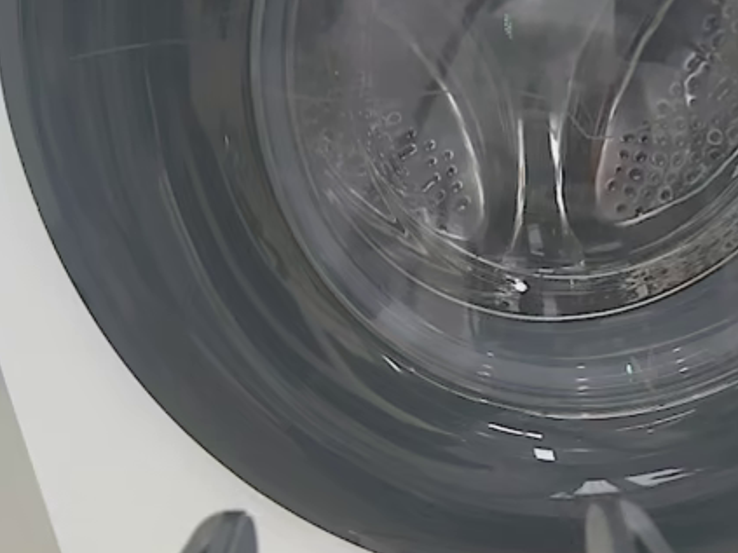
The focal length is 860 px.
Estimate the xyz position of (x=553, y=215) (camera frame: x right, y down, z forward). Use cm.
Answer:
(9.6, -3.1, 45.5)

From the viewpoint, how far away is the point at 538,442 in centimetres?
43.3

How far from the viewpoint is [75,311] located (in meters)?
0.433

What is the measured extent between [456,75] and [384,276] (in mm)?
102

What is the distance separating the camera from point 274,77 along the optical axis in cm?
40.3

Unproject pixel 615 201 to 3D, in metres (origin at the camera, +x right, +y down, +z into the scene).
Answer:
(0.127, -0.038, 0.451)

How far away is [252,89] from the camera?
401mm

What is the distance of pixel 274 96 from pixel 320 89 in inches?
0.85

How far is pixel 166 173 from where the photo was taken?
39.4 cm

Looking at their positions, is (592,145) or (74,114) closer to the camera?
(74,114)

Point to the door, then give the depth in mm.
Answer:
(124, 197), 392 mm

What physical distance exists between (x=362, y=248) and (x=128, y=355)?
126 mm

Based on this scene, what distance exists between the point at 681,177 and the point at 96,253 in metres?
0.288

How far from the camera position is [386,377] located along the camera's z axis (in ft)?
1.432

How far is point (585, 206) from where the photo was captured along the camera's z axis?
45.4 cm

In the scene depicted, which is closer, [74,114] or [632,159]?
[74,114]

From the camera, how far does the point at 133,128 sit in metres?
0.384
